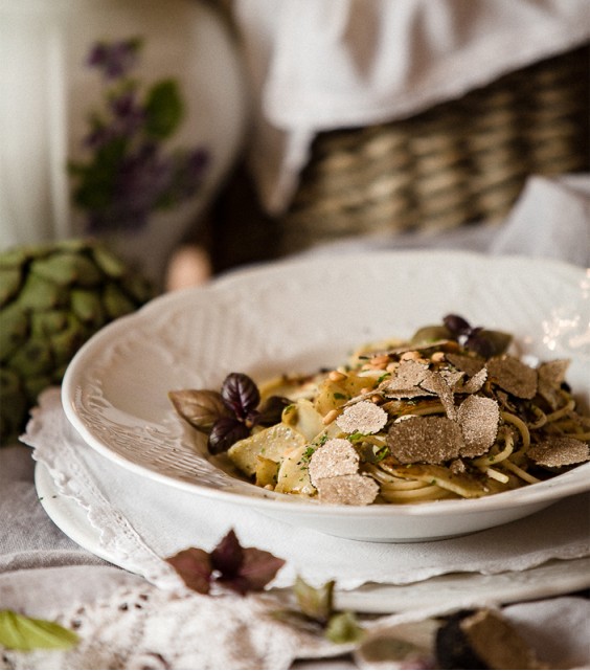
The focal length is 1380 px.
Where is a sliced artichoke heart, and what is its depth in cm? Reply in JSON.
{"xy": [265, 447], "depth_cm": 57.6}
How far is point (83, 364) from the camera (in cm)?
60.9
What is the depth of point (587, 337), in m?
0.634
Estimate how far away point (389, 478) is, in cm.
54.0
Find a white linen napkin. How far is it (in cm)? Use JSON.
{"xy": [307, 552], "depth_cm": 53.2}
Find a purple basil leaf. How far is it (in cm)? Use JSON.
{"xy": [258, 567], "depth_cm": 51.0}
